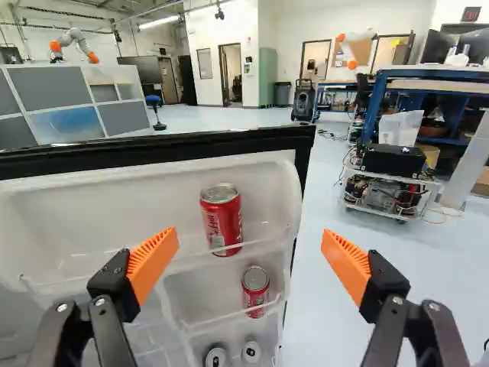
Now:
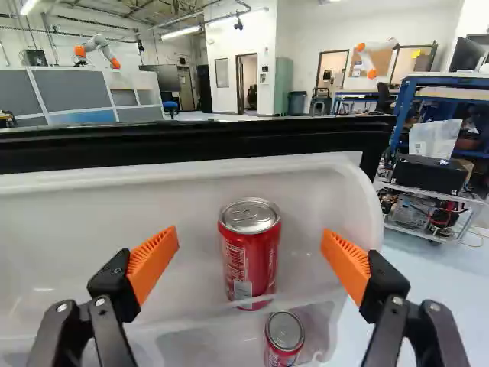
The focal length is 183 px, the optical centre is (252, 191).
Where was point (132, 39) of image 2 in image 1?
[108, 30]
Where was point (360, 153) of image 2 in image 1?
[294, 151]
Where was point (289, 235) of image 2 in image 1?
[252, 208]
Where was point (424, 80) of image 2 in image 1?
[395, 73]
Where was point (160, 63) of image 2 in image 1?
[140, 54]
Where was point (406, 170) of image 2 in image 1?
[373, 158]
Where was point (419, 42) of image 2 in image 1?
[399, 31]
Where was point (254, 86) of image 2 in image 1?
[239, 76]
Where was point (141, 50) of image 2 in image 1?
[119, 41]
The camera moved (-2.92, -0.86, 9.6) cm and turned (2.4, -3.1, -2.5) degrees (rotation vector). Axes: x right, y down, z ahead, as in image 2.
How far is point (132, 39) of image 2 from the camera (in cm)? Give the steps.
Match in image 1: (108, 30)
Lens distortion: too large to triangulate
Depth ~ 683.2 cm
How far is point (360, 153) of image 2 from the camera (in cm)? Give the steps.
Match in image 1: (294, 151)
Lens distortion: small
Without the rotation = (294, 151) rotated by (-2.4, 3.1, 2.5) degrees = (306, 161)
Disparity in x = 306 - 360 = -54 px
Pixels from centre = 306 - 252 = 54 px
Depth = (focal length * move right - pixels from centre * move ahead) / disparity = (183 * (-2.92) - 54 * 9.6) / (-54) = (-534.36 - 518.4) / (-54) = -1052.76 / (-54) = 19.5 cm
